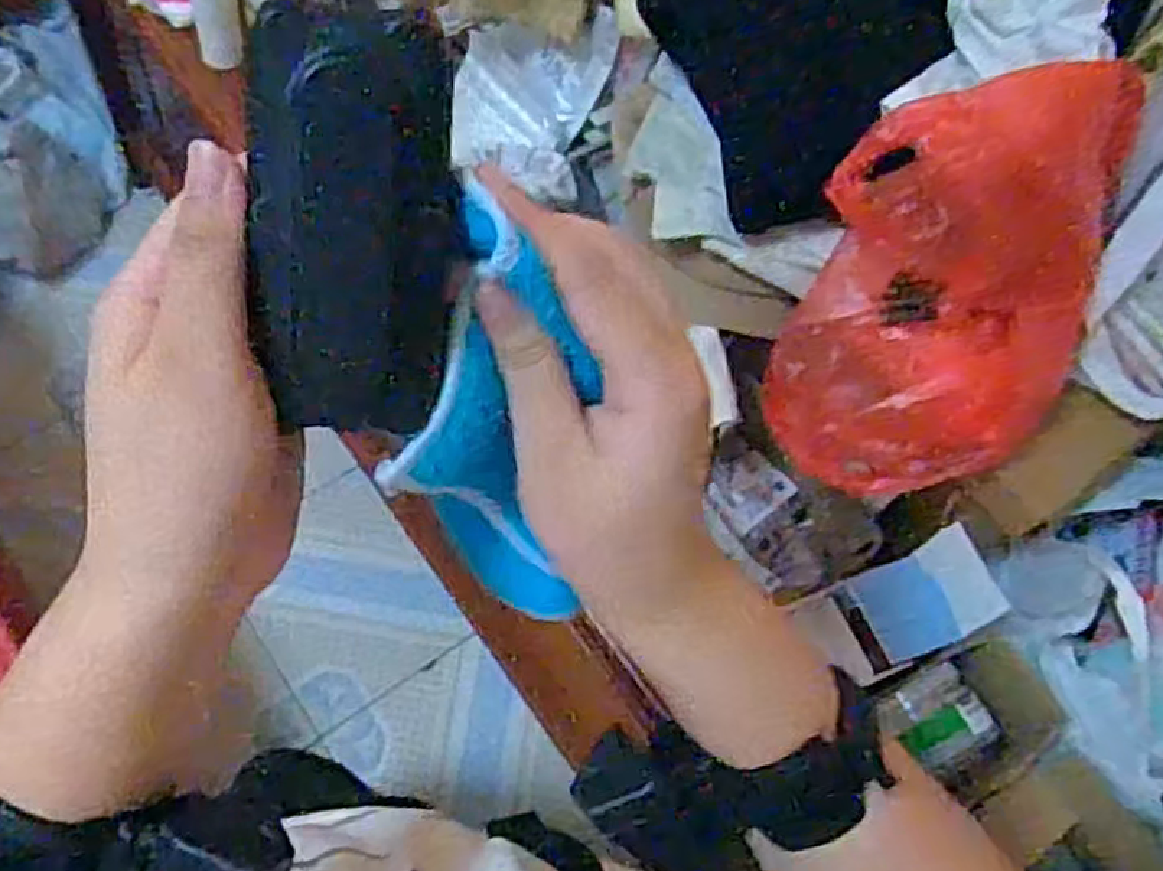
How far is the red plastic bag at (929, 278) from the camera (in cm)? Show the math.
Opposite edges: (1025, 68), (881, 498)
Real size ~ 29.6 cm
Apparent size = sqrt((1025 - 881)**2 + (498 - 68)**2) = 453 px
Focal length ~ 1010 px
Depth = focal length * real size / apparent size = 1010 * 29.6 / 453 = 66.0 cm
